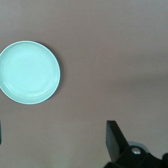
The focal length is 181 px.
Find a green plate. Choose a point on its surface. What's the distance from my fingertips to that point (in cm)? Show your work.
Where the fingertips would meet: at (55, 124), depth ≈ 16.4 cm
Green plate: at (28, 73), depth ≈ 56.5 cm
Forward = object depth - fingertip depth = 56.5 - 16.4 = 40.1 cm
Right of the fingertips ≈ -11.0 cm
Down from the fingertips ≈ -1.5 cm
Total distance = √(forward² + right² + down²) = √(40.1² + (-11.0)² + (-1.5)²) = 41.6 cm
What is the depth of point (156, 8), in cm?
52.0
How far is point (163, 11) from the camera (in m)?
0.521
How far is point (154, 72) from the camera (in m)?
0.555
